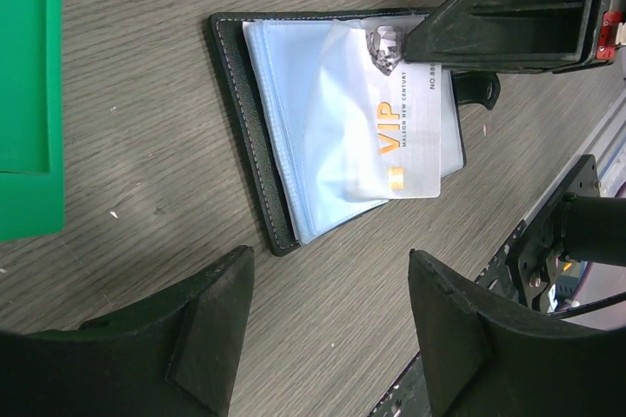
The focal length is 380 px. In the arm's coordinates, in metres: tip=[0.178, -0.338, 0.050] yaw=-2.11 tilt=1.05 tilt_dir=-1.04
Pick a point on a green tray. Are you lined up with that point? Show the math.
Green tray: at (15, 26)
Going straight down, the gripper lands at: (286, 249)
Gap right in the image: about -0.095 m
Gap up in the image: about 0.060 m
Image right, in the arm's axes = (cos(yaw), sin(yaw)) = (cos(-2.11), sin(-2.11)) = (-0.513, -0.858)
Image up, in the arm's axes = (-sin(yaw), cos(yaw)) = (0.858, -0.513)
Move = gap right * image right + gap up * image up = -0.095 * (-0.513, -0.858) + 0.060 * (0.858, -0.513) = (0.100, 0.051) m
Goal = tip + move = (0.178, -0.338) + (0.100, 0.051) = (0.278, -0.287) m
Distance to move = sqrt(0.100^2 + 0.051^2) = 0.112 m
Lined up (within 0.02 m)? 0.112 >= 0.02, so no
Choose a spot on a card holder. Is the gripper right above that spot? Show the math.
Card holder: at (229, 52)
Going straight down, the gripper lands at: (286, 249)
Gap right in the image: about -0.029 m
Gap up in the image: about 0.082 m
Image right, in the arm's axes = (cos(yaw), sin(yaw)) = (cos(-2.11), sin(-2.11)) = (-0.513, -0.858)
Image up, in the arm's axes = (-sin(yaw), cos(yaw)) = (0.858, -0.513)
Move = gap right * image right + gap up * image up = -0.029 * (-0.513, -0.858) + 0.082 * (0.858, -0.513) = (0.085, -0.017) m
Goal = tip + move = (0.178, -0.338) + (0.085, -0.017) = (0.263, -0.355) m
Distance to move = sqrt(0.085^2 + (-0.017)^2) = 0.087 m
Lined up (within 0.02 m)? 0.087 >= 0.02, so no
